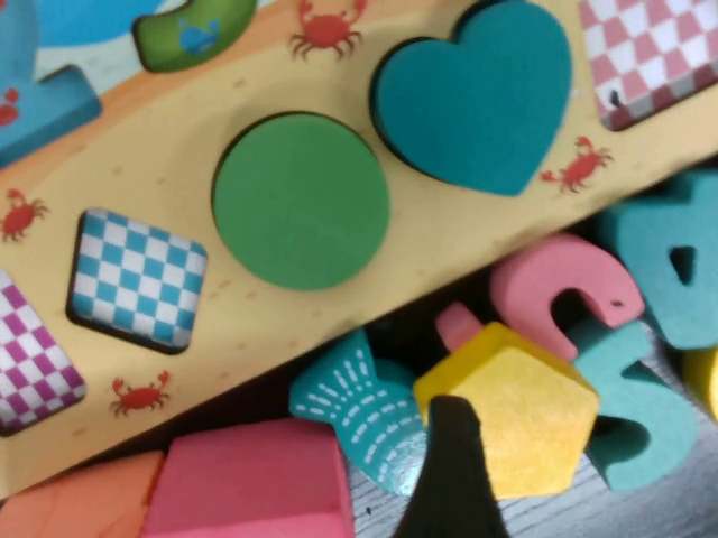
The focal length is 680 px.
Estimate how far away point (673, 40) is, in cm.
13.5
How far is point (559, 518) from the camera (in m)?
0.17
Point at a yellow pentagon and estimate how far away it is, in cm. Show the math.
Pixel: (534, 404)
Edge pixels: (459, 350), (573, 473)
Size in pixels = √((573 - 459)² + (473 - 350)²) = 168 px
Real size ≈ 3.4 cm
Depth = focal length × real size / size in pixels = 680 × 3.4 / 168 = 13.8 cm
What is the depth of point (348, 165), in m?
0.13
